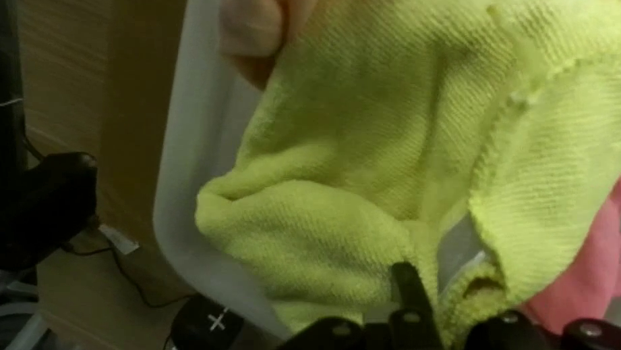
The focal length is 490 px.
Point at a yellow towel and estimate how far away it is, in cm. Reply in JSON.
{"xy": [464, 98], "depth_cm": 14.2}
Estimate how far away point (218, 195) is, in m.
0.182
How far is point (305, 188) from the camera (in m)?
0.167
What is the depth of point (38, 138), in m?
0.735
